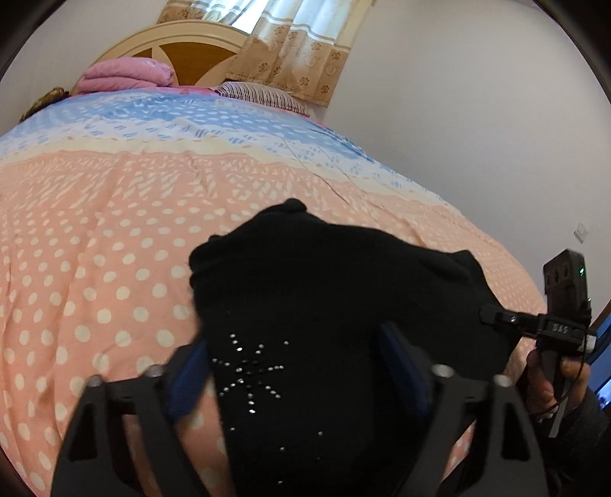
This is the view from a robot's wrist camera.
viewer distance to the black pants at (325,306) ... 4.8 inches
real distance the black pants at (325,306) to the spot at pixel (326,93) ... 80.6 inches
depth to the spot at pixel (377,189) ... 18.7 inches
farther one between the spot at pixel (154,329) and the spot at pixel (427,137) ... the spot at pixel (427,137)
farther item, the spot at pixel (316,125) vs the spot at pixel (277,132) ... the spot at pixel (316,125)
